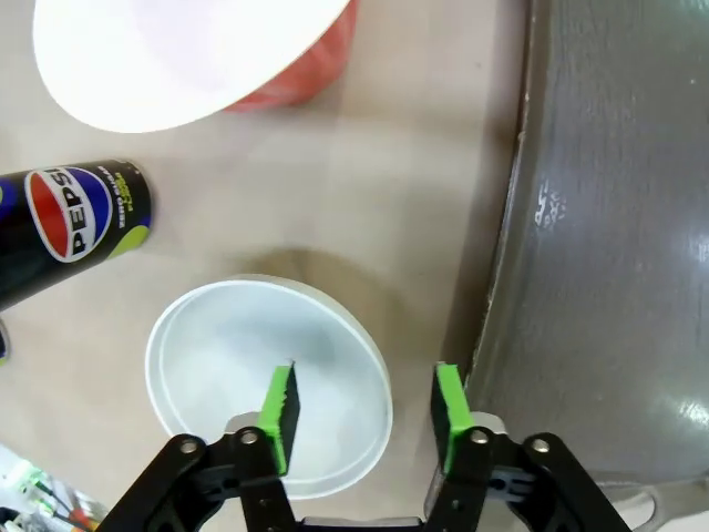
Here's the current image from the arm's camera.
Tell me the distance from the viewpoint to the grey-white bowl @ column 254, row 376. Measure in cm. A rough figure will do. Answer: about 20 centimeters
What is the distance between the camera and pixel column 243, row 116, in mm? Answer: about 174 millimeters
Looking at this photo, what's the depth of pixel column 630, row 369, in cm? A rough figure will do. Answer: about 18 centimeters
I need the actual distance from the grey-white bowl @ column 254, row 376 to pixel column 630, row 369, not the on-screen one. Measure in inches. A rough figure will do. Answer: about 8 inches
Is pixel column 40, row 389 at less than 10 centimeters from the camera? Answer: no
